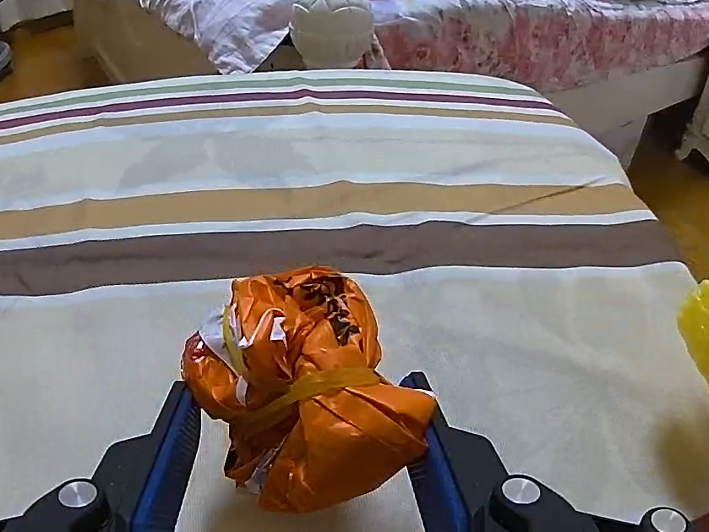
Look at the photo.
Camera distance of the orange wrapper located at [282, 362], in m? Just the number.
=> 0.103
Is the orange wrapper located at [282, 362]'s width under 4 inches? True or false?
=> True
